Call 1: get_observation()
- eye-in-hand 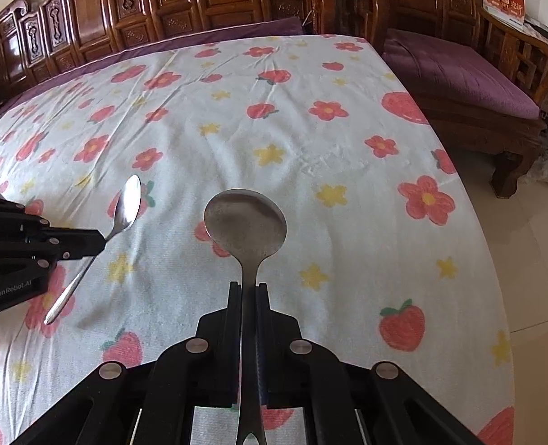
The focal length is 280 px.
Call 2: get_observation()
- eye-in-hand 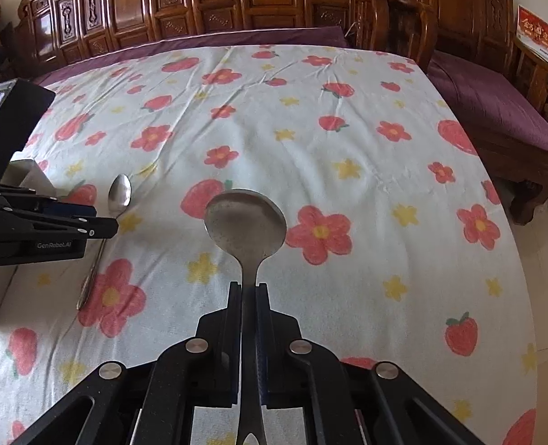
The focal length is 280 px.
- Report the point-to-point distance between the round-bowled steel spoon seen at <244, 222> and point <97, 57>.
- 1499 millimetres
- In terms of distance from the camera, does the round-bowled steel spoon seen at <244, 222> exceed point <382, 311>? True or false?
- False
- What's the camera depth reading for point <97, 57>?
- 1020 millimetres
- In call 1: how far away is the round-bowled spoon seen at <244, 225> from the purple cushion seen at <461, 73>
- 818 millimetres
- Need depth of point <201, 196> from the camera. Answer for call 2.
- 255 millimetres
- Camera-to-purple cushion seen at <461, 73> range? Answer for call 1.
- 569 millimetres
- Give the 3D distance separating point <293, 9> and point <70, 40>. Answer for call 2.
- 1254 millimetres
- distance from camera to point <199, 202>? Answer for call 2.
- 251 millimetres
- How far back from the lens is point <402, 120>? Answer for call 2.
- 328 millimetres
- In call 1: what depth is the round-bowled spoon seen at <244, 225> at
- 138 millimetres
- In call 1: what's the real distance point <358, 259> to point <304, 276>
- 42 millimetres
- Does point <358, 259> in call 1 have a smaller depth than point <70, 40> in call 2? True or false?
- True
